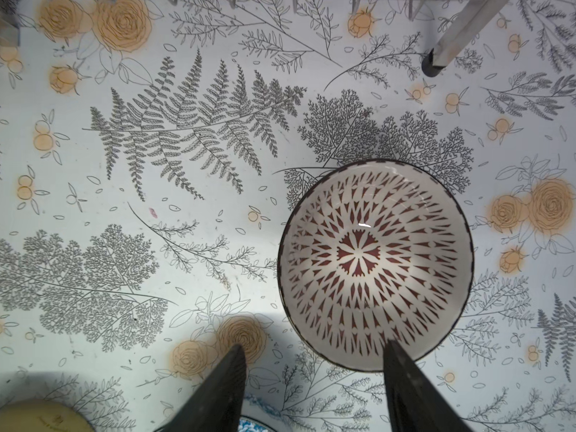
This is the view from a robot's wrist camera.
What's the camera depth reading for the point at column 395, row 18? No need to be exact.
approx. 18 cm
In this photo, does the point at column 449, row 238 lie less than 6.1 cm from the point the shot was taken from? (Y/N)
N
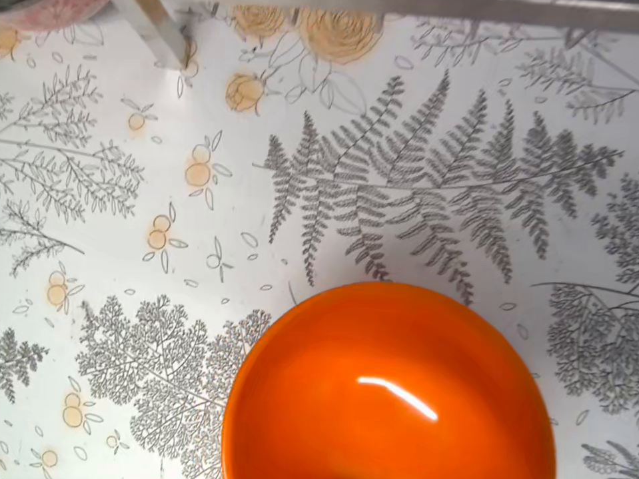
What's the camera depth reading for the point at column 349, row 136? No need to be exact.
approx. 22 cm
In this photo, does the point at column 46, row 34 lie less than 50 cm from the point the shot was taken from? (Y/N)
Y
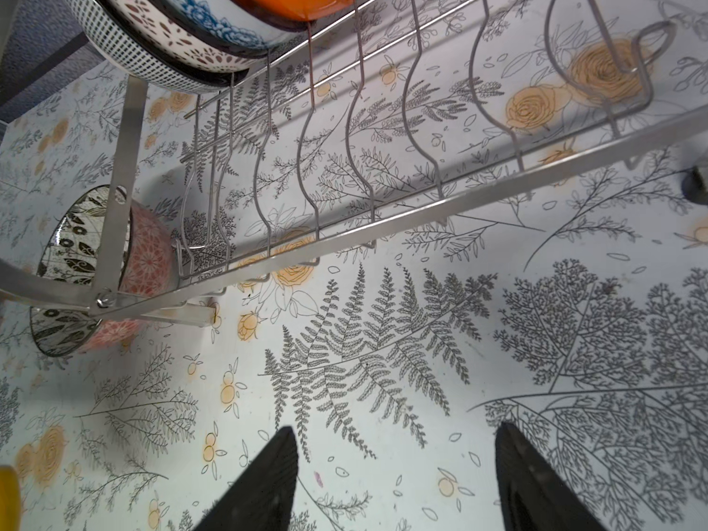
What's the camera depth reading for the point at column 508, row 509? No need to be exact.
approx. 8 cm
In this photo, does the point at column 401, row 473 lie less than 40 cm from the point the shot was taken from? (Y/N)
Y
